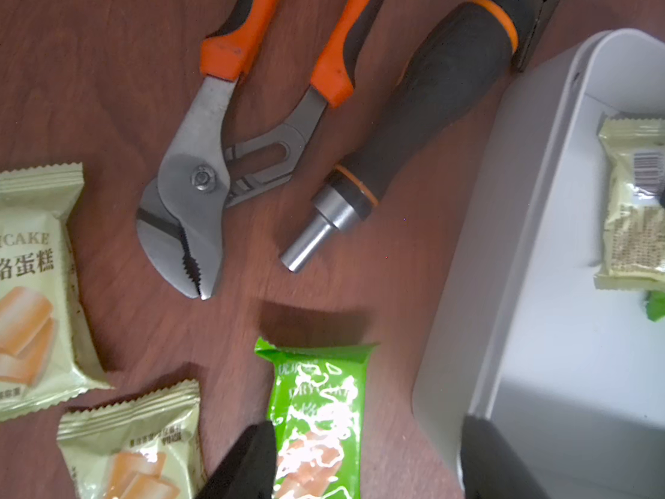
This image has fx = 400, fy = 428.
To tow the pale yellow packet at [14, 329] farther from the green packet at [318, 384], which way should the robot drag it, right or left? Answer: left
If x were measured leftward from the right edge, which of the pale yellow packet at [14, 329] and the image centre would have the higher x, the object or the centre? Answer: the object
